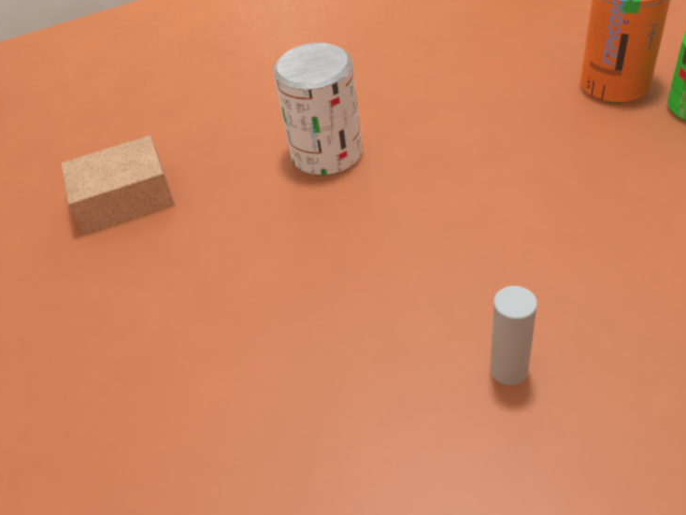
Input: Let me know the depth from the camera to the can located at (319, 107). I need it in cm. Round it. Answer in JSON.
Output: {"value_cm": 67}
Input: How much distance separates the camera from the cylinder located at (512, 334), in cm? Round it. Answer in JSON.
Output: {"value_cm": 50}
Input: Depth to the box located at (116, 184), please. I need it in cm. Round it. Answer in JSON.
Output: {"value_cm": 70}
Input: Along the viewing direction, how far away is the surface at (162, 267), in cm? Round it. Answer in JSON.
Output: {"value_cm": 67}
